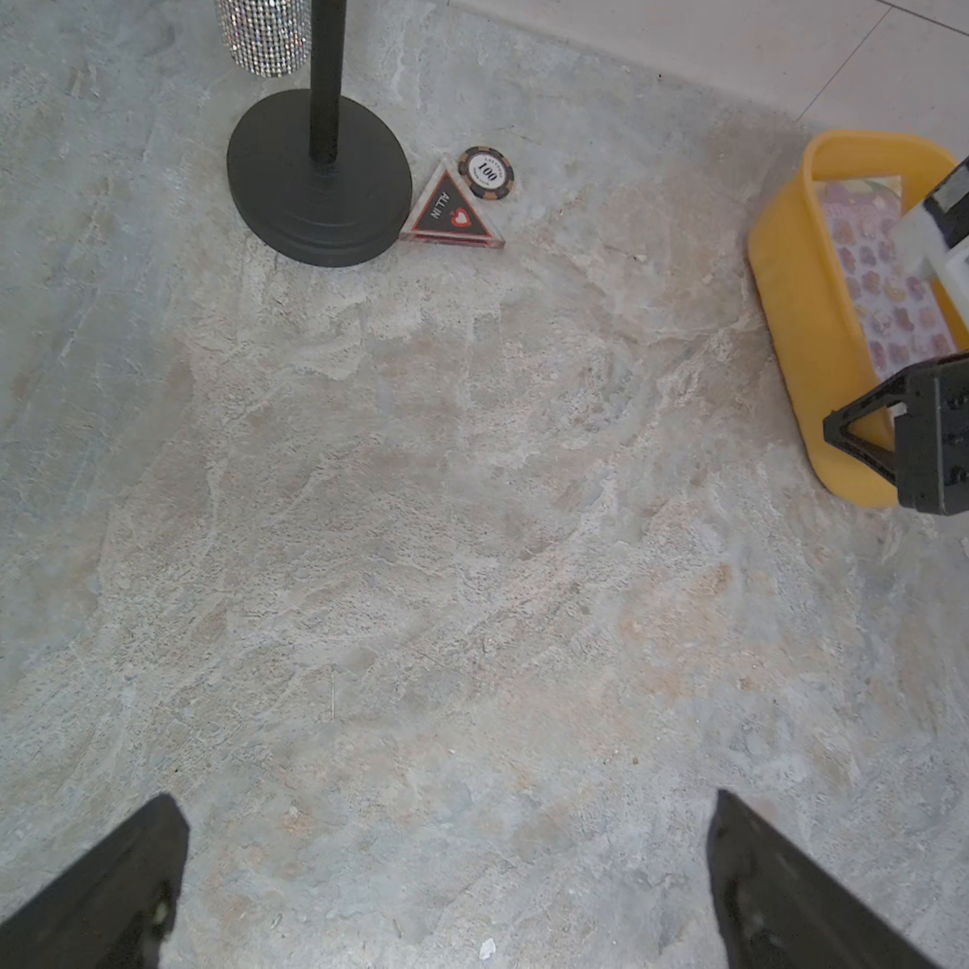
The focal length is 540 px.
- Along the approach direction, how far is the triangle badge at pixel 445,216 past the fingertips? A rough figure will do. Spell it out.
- Thirty-two centimetres.
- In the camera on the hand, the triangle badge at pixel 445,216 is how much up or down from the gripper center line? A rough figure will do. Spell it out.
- Eight centimetres up.
